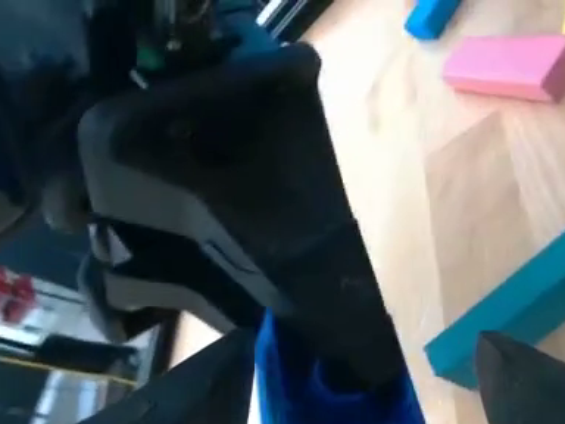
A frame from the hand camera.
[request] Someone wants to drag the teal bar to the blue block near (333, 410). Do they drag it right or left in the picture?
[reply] Left
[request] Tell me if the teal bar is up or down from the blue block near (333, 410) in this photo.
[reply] Up
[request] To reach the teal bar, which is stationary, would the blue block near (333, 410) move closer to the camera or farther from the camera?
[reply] Farther
